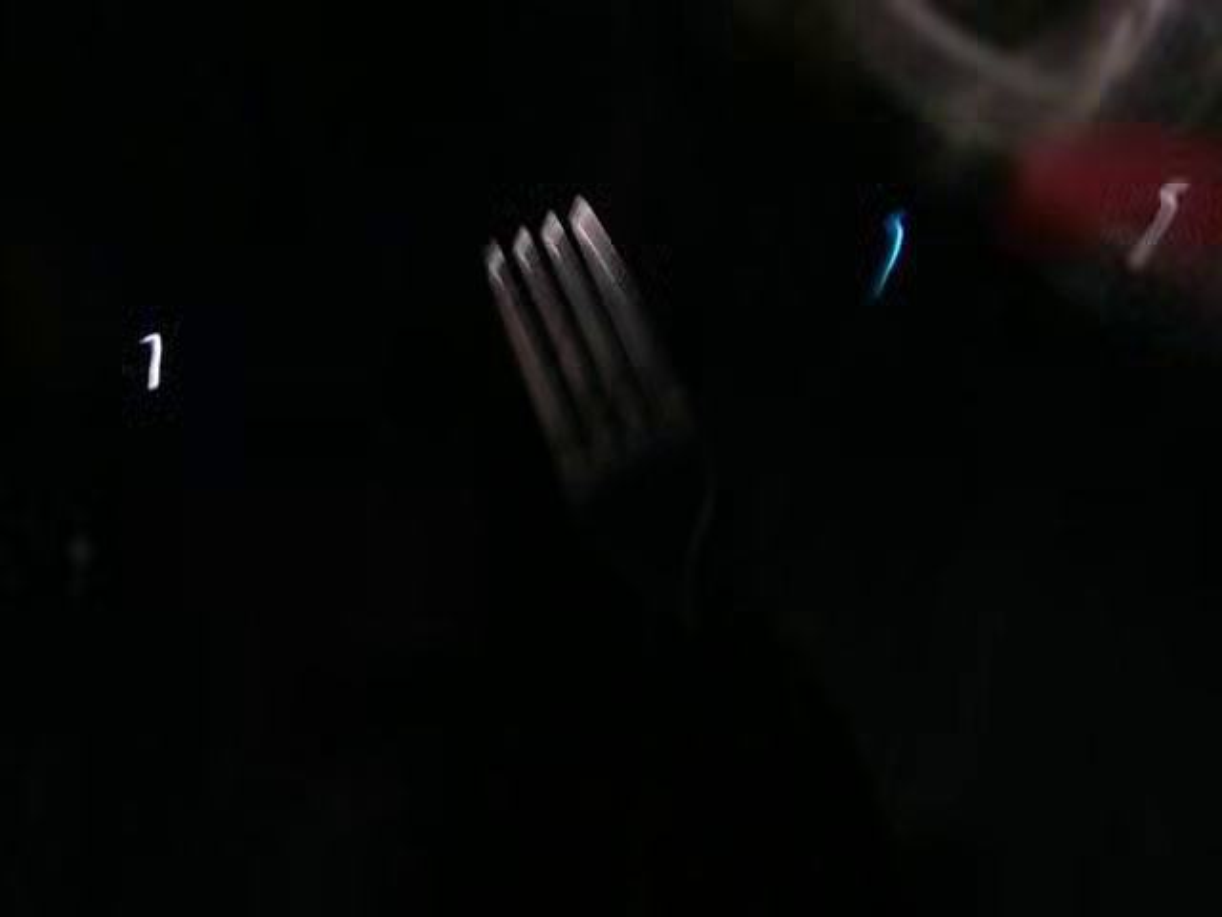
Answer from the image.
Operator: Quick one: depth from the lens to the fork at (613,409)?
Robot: Its depth is about 11.4 cm.
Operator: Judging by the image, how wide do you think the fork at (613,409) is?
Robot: About 2.2 cm across.
